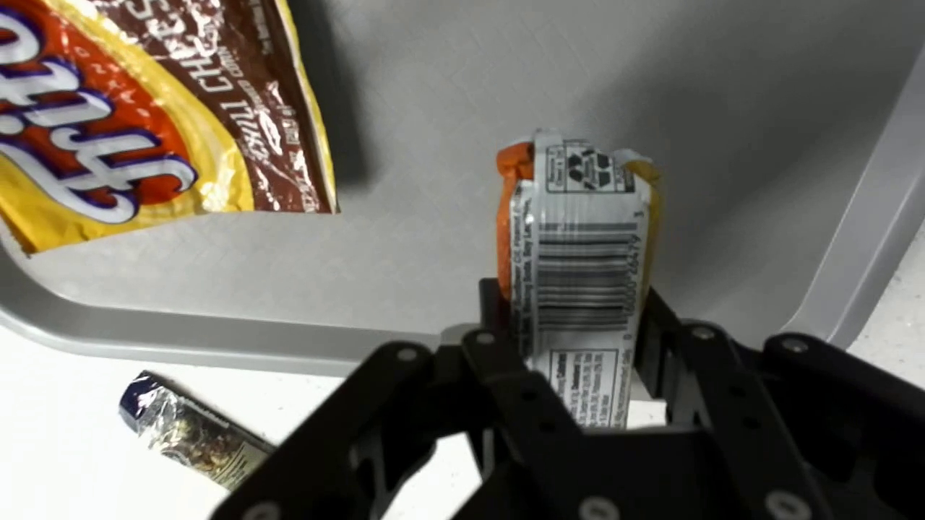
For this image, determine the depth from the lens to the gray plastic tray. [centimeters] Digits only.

20.9

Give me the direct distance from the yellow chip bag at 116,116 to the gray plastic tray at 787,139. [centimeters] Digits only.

25.5

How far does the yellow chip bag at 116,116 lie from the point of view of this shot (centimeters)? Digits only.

19.3

